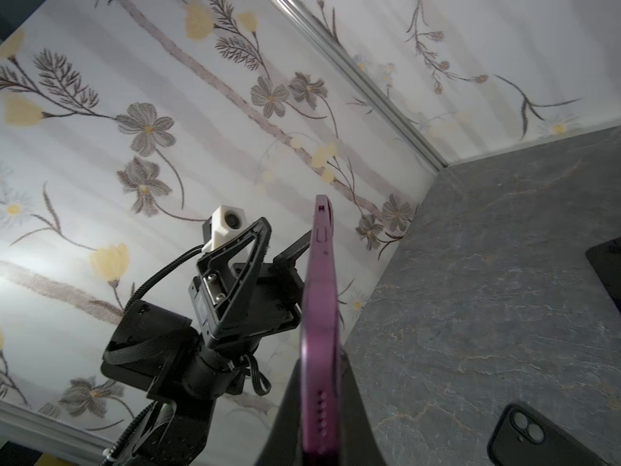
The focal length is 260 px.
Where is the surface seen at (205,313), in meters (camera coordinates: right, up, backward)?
(-0.087, -0.063, -0.227)

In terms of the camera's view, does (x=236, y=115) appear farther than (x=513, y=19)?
Yes

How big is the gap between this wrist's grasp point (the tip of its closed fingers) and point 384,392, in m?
0.517

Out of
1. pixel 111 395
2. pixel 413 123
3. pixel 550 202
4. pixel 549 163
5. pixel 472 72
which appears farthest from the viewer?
pixel 413 123

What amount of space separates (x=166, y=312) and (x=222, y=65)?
583 mm

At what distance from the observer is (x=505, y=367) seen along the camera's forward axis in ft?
1.227

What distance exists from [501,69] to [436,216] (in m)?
0.327

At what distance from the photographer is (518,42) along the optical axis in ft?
1.479

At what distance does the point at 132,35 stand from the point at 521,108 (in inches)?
33.82

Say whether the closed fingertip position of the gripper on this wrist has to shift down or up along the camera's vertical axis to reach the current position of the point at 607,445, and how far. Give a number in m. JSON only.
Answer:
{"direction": "down", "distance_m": 0.157}

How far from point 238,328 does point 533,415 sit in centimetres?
37.6

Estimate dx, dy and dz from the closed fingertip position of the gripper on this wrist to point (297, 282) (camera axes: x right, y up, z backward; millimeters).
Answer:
(-16, -1, -186)

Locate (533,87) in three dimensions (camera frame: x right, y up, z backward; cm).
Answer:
(44.3, 27.0, -49.3)

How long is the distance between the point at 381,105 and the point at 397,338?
23.10 inches

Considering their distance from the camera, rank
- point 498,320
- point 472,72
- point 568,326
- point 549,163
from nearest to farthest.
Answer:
point 568,326 < point 498,320 < point 549,163 < point 472,72

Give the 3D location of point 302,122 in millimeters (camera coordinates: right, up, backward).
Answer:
(-20, 279, -703)

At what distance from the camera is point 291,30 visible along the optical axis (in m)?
0.680

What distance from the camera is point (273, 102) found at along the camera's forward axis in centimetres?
67.9

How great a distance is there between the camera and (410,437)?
43.7 cm

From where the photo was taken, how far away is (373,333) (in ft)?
2.113

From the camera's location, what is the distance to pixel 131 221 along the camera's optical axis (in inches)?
23.65

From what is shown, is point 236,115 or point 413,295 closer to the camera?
point 413,295

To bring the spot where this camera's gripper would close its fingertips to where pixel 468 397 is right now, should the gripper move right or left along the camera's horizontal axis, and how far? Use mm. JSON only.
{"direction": "right", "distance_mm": 235}

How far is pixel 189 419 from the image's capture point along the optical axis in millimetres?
274

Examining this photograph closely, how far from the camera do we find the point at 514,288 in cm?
42.1

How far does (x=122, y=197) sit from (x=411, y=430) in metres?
0.709

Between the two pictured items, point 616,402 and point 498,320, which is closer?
point 616,402
